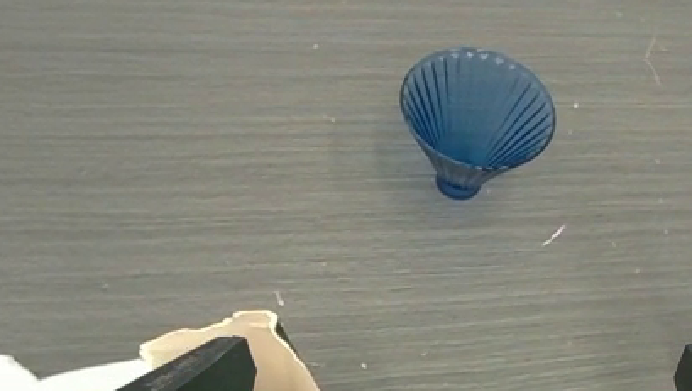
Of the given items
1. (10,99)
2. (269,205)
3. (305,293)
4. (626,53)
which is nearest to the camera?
(305,293)

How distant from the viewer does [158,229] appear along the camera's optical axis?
0.48 m

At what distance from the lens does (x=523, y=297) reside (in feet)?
1.50

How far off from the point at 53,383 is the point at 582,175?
360mm

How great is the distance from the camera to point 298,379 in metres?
0.28

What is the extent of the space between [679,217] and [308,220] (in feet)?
0.86

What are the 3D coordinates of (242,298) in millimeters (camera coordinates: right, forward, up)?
(-60, 453, -63)

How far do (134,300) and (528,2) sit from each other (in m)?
0.39

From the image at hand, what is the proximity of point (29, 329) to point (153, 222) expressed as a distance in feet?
0.30

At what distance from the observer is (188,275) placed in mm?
462

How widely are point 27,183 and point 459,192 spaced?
272 mm

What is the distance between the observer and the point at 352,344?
0.44 m

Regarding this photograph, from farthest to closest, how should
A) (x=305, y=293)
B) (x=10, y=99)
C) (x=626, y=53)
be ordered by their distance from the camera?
1. (x=626, y=53)
2. (x=10, y=99)
3. (x=305, y=293)

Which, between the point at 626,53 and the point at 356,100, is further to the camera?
the point at 626,53

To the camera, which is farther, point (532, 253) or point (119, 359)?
point (532, 253)

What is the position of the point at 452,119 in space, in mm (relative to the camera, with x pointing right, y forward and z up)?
(70, 479, 49)

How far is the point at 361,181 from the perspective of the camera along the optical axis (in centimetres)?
50.4

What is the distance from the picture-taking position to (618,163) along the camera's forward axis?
521 mm

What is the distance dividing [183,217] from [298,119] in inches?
4.27

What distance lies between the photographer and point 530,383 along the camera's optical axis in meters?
0.42

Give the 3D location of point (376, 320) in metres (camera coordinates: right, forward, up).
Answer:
(0.019, 0.446, -0.077)

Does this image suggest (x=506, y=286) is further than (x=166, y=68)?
No

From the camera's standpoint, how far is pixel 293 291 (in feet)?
1.50
